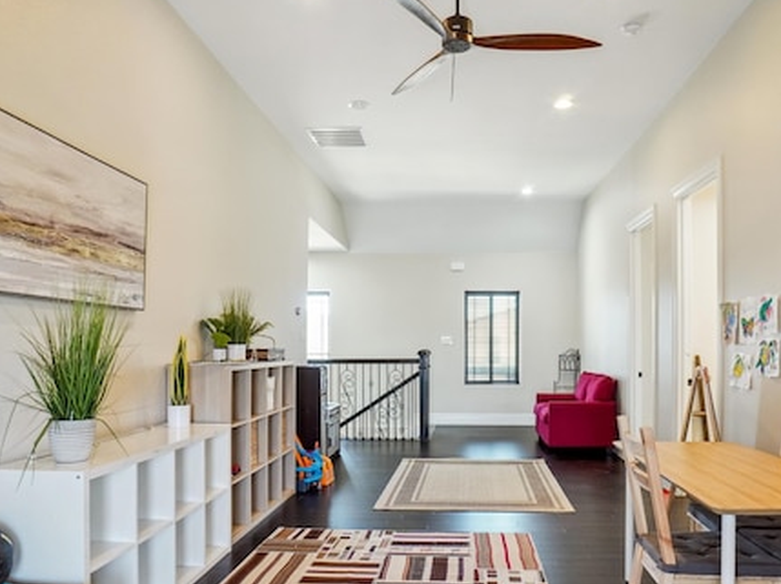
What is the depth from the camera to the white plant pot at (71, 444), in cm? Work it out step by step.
Edges: (47, 435), (95, 435)
Actual size parallel to the image plane ~ 18.2 cm
Apparent size = 95 - 47 = 48 px
Focal length ~ 570 px
Distance = focal length * actual size / apparent size = 570 * 18.2 / 48 = 216.1 cm
